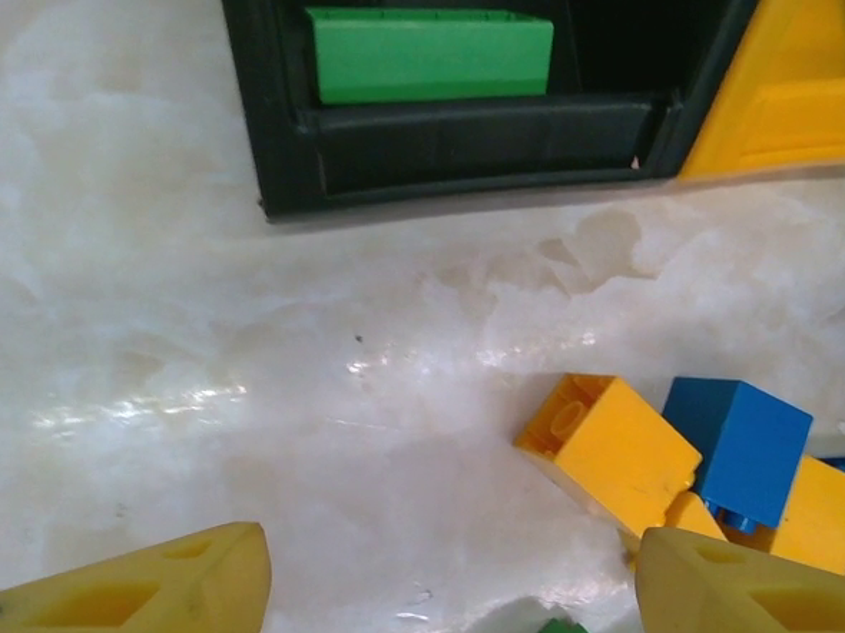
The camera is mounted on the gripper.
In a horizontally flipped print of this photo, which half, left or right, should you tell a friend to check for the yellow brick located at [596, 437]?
Left.

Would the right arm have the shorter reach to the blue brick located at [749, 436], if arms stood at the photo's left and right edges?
Yes.

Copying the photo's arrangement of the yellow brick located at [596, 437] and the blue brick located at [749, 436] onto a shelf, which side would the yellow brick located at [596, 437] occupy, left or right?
Left.

